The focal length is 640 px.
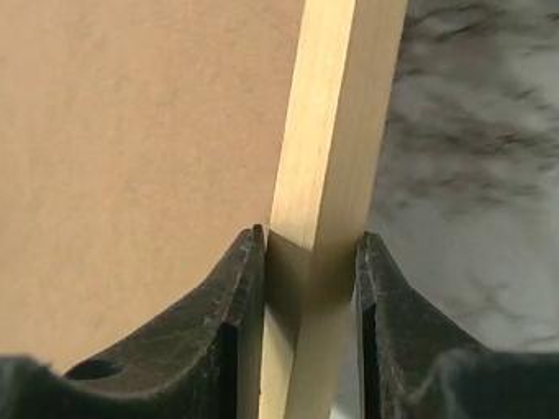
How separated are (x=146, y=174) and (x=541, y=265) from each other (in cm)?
15.5

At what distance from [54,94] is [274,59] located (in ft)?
0.448

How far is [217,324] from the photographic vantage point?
0.308ft

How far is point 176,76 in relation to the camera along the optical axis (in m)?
0.198

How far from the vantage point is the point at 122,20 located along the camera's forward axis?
223 mm

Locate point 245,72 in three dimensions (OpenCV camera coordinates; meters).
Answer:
(-0.009, -0.037, 0.172)

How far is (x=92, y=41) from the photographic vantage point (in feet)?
0.789

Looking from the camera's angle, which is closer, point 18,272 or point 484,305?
point 484,305

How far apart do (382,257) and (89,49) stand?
0.164 m

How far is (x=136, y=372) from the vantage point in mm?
77

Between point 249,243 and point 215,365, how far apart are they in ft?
0.182

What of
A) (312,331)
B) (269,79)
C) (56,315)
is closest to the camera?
(312,331)

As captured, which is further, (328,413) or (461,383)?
(328,413)

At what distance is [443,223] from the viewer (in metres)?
0.285

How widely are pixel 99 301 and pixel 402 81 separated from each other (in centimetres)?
16.1

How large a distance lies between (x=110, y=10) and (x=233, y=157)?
91mm

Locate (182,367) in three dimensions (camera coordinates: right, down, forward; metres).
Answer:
(-0.011, 0.018, 0.078)

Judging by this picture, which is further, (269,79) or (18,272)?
(18,272)

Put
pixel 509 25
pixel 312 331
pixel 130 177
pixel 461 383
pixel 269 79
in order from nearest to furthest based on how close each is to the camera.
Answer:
pixel 461 383
pixel 312 331
pixel 269 79
pixel 130 177
pixel 509 25

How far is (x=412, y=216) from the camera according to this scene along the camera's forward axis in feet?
0.981

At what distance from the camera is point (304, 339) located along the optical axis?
139mm

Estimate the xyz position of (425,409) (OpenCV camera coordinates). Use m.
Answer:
(0.010, 0.014, 0.044)

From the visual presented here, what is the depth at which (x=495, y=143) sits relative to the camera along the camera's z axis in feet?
0.844
